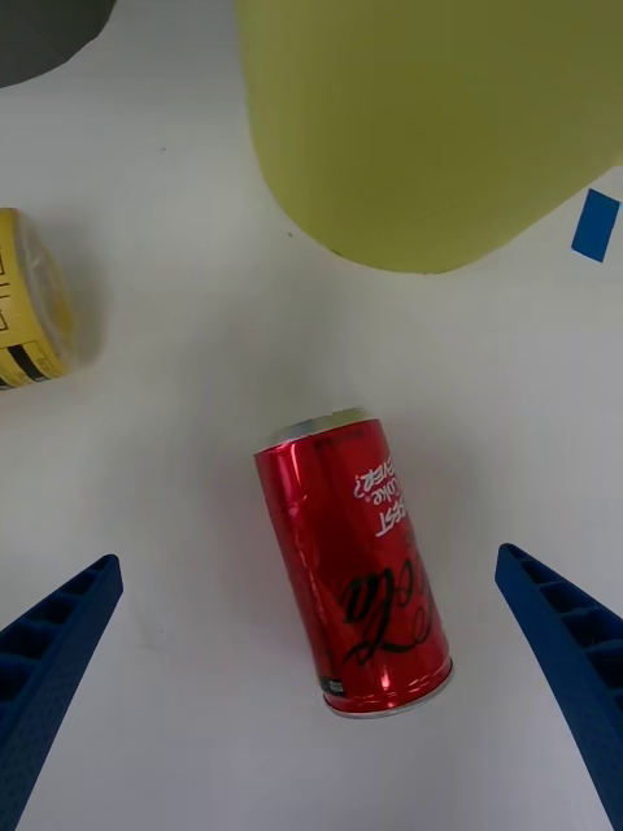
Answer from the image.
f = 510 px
### Hey, how wide's the short red can seen at <353, 560>?
About 0.049 meters, judging by the image.

### How much does the short red can seen at <353, 560> measure along its longest side?
Maybe 0.104 meters.

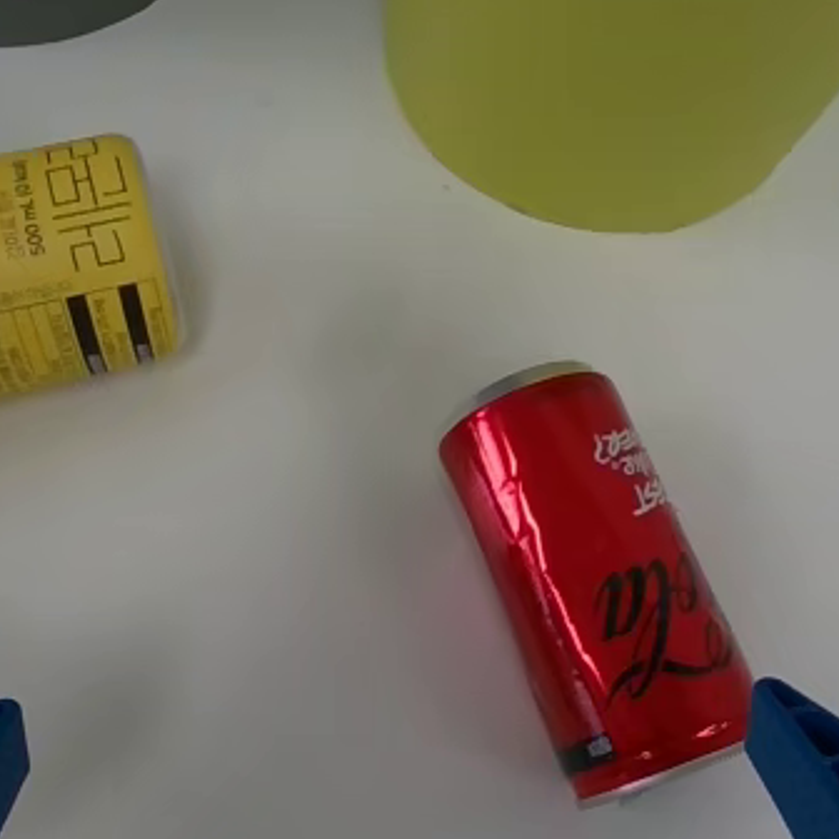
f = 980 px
### Hey, how wide's the red can seen at <598, 580>?
About 0.049 meters, judging by the image.

### How much does the red can seen at <598, 580> measure along its longest side?
Maybe 0.102 meters.

